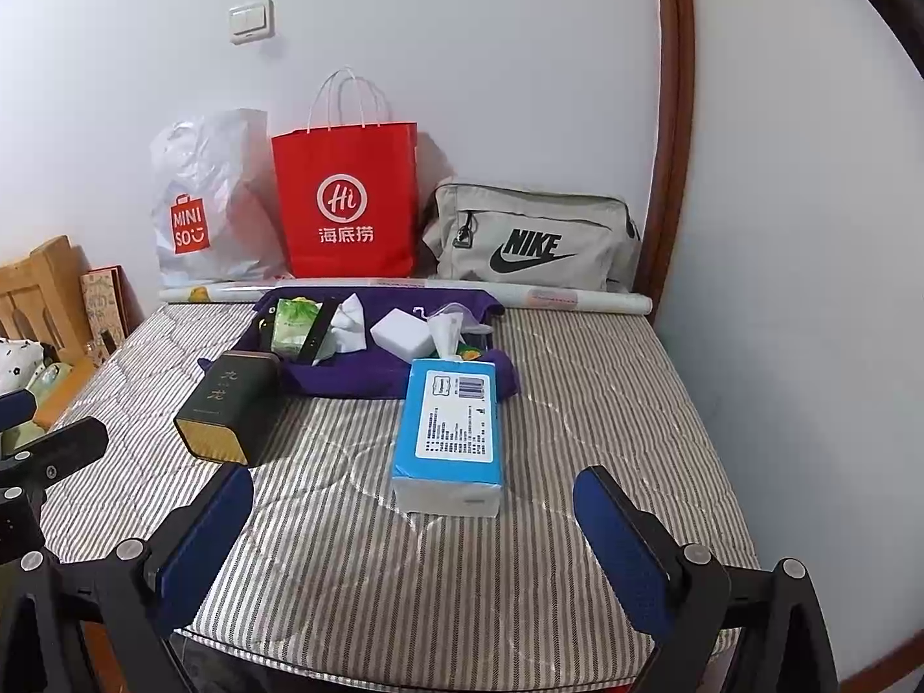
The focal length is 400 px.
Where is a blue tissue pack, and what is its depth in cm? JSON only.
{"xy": [447, 470], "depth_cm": 30.8}
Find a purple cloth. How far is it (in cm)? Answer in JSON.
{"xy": [371, 374], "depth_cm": 44.3}
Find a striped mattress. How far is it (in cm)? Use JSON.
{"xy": [342, 587], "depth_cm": 28.0}
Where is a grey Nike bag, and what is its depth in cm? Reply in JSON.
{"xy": [494, 234], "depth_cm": 61.0}
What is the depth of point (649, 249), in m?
0.712
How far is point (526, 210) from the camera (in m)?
0.600
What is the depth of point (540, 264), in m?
0.609
